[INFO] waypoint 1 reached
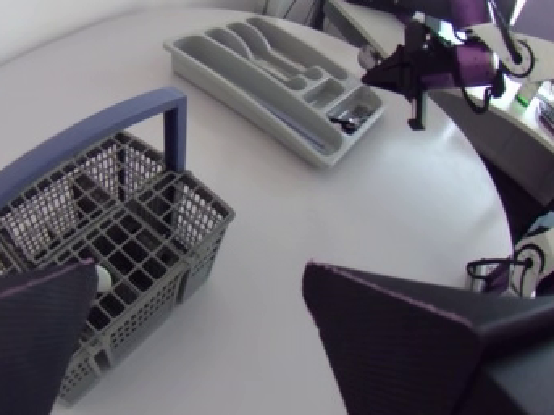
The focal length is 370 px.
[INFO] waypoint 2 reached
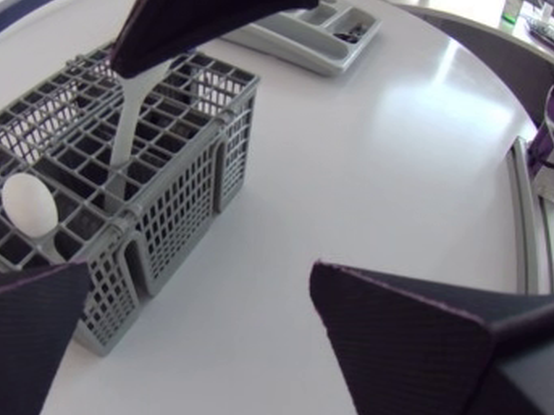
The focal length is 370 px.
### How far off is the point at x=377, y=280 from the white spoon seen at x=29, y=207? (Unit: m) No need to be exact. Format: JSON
{"value_m": 0.14}

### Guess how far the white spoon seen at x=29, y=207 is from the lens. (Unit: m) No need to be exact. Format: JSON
{"value_m": 0.13}

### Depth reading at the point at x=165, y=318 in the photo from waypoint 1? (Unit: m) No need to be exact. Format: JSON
{"value_m": 0.34}

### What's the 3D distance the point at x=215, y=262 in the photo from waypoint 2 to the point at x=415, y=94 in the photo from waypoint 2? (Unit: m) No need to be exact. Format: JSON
{"value_m": 0.42}

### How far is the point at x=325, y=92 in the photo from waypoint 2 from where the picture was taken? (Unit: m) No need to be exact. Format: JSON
{"value_m": 0.48}

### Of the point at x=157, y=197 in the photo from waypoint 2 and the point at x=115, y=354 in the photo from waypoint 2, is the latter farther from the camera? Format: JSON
{"value": true}

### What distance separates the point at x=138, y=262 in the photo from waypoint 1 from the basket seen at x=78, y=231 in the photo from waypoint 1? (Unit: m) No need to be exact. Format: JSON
{"value_m": 0.05}

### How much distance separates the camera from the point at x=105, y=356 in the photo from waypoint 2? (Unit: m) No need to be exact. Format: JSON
{"value_m": 0.22}

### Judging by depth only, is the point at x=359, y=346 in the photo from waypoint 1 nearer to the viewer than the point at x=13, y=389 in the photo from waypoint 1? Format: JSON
{"value": false}

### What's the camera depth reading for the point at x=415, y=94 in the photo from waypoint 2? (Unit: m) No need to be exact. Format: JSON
{"value_m": 0.52}

